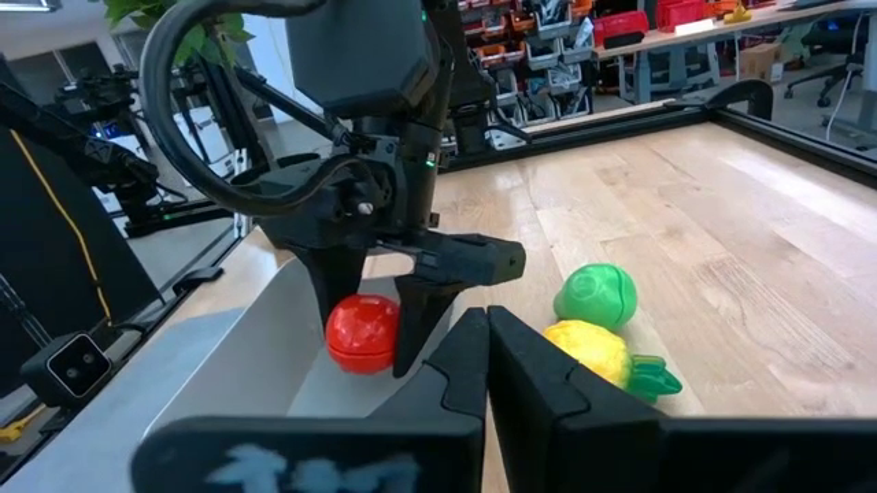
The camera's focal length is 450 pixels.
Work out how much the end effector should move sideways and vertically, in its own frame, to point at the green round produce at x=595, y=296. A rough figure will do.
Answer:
Right by 0.10 m; down by 0.08 m.
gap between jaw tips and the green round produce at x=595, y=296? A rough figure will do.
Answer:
Roughly 0.22 m.
